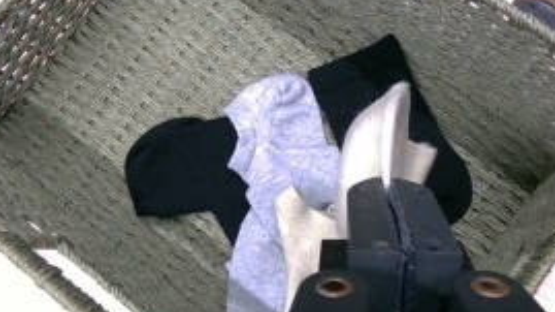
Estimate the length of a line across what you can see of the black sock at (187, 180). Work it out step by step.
True size ≈ 9.1 cm
Edge pixels: (126, 180), (242, 180)
Size in the image = 242 - 126 = 116 px
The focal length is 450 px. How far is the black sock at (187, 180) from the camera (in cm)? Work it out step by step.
Distance = focal length · true size / size in the image = 450 · 9.1 / 116 = 35.3 cm
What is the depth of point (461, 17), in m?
0.258
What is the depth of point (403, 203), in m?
0.104
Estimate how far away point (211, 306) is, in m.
0.335
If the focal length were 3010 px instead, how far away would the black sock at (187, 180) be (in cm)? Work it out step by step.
Distance = focal length · true size / size in the image = 3010 · 9.1 / 116 = 236.1 cm
